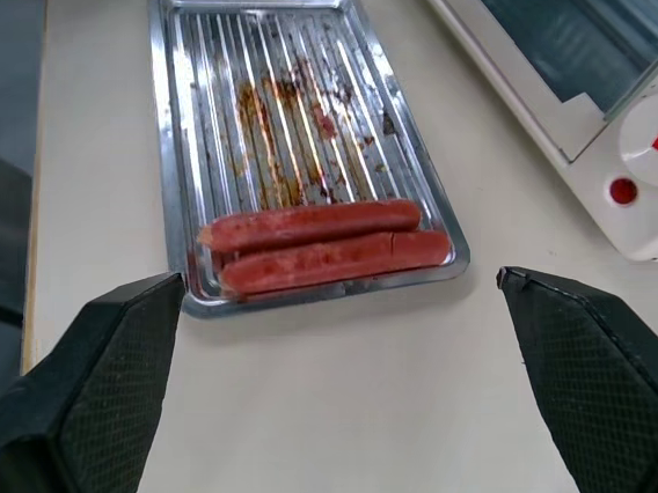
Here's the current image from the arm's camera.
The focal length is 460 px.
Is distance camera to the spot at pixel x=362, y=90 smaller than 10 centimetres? no
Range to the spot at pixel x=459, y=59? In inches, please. 13.4 inches
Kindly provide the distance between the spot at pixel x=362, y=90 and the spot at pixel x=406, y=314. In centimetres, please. 15.3 centimetres
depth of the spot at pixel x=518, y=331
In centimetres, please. 9.7 centimetres
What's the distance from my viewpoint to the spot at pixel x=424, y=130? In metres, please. 0.299 metres
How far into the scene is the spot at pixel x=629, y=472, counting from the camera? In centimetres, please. 6.2 centimetres
